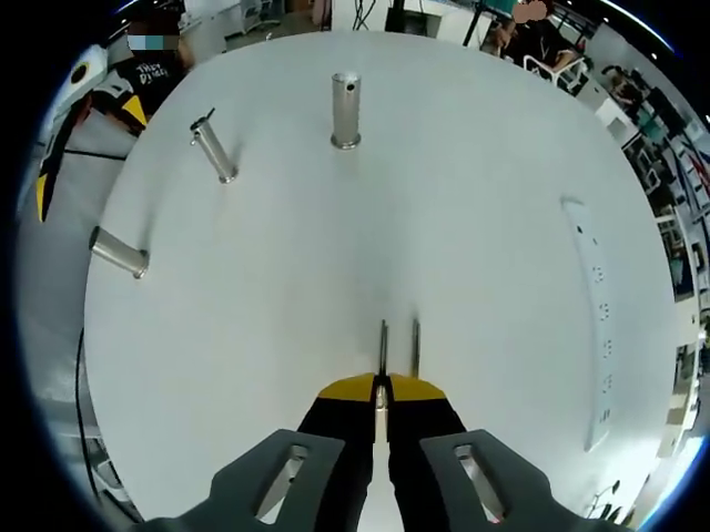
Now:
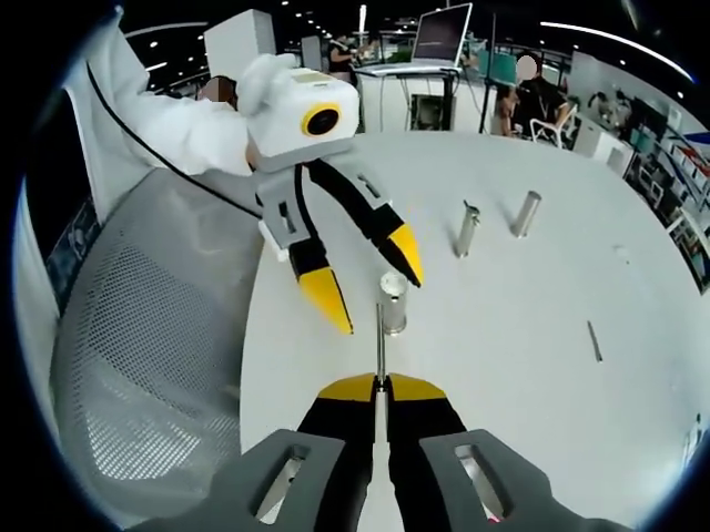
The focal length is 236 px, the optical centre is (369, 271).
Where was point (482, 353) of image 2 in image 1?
[194, 312]
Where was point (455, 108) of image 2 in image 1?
[439, 26]
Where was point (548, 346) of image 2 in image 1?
[293, 333]
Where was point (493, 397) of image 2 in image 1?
[196, 371]
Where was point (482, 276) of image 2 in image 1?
[236, 205]
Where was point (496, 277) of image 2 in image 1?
[255, 207]
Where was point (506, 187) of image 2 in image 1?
[383, 82]
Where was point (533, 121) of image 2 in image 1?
[527, 57]
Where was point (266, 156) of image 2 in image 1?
out of view
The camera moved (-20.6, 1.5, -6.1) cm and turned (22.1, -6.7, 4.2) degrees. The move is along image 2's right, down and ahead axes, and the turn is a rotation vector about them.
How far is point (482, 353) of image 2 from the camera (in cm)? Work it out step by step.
Match in image 1: (194, 312)
Lens distortion: too large to triangulate
Estimated depth ≈ 18.3 cm
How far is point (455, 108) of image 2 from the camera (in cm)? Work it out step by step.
Match in image 1: (439, 26)
Lens distortion: too large to triangulate
Estimated depth ≈ 166.0 cm
